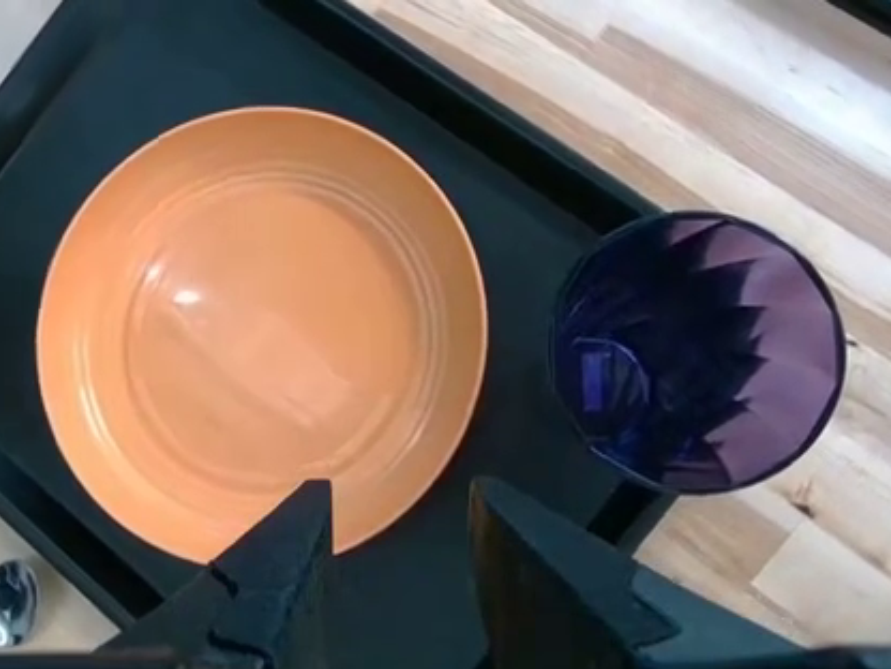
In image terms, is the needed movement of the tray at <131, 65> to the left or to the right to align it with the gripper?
Right.
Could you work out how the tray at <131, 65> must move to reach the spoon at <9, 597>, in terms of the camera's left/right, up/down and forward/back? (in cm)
Left by 6.1 cm, down by 32.5 cm, back by 3.3 cm.
